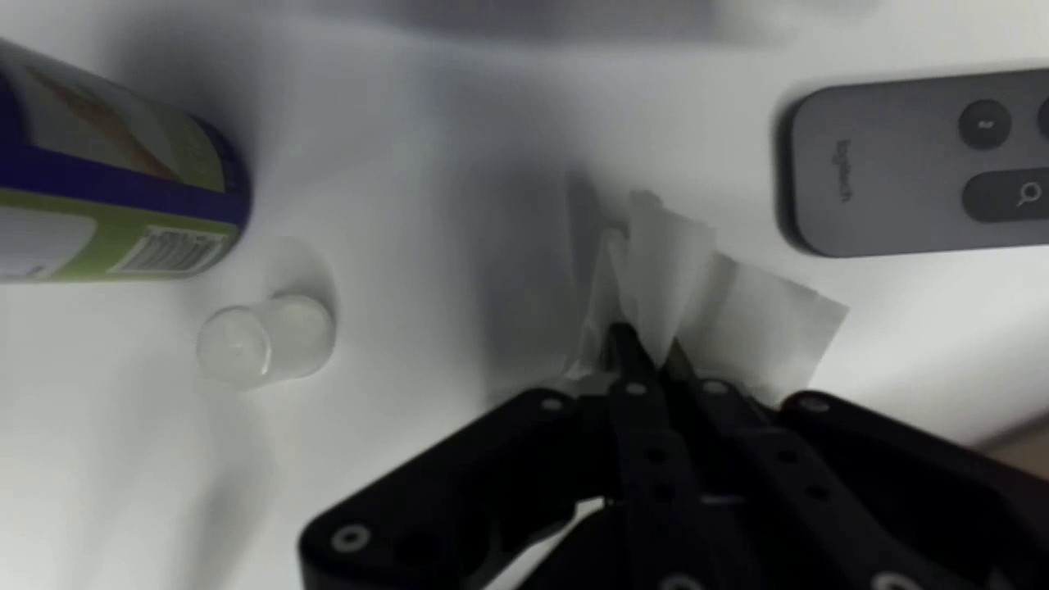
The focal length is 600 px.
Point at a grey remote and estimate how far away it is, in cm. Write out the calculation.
Pixel: (915, 154)
Endpoints: (913, 80), (925, 251)
Size in the image = √((925 - 913)² + (251 - 80)²) = 171 px
Actual size ≈ 4.6 cm
Depth = focal length × actual size / size in the image = 600 × 4.6 / 171 = 16.1 cm
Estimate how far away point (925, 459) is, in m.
0.103
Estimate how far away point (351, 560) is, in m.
0.082
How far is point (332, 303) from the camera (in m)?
0.182
